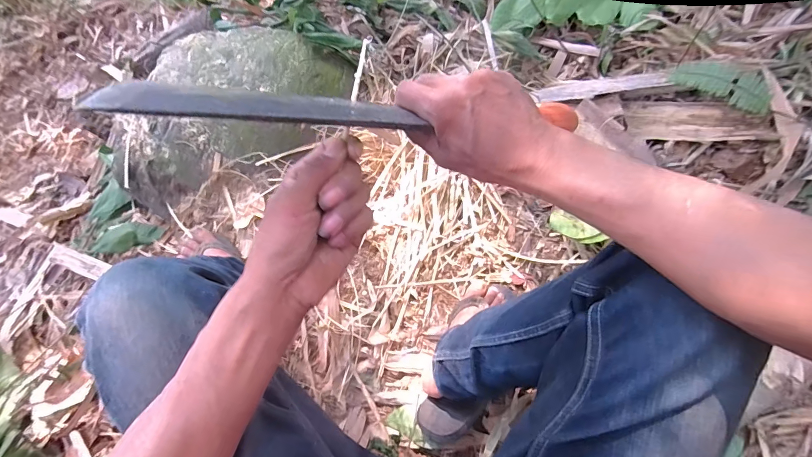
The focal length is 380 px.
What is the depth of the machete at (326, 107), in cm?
27.4
